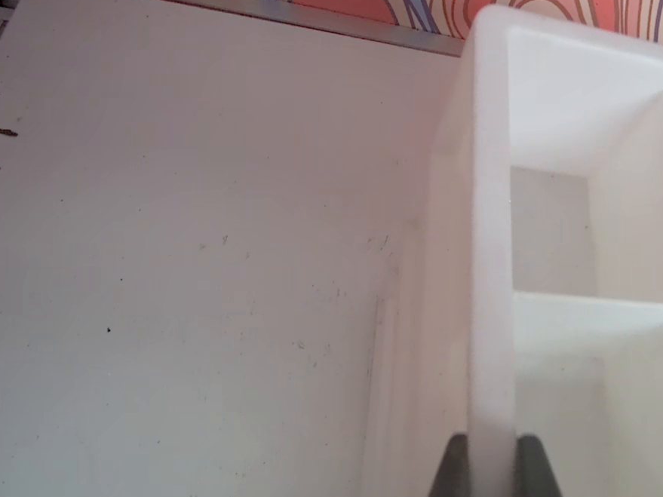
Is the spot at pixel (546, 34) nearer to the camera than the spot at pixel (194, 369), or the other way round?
spot at pixel (546, 34)
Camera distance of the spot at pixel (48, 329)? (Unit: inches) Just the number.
14.4
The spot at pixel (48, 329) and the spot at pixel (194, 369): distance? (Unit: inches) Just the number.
3.3
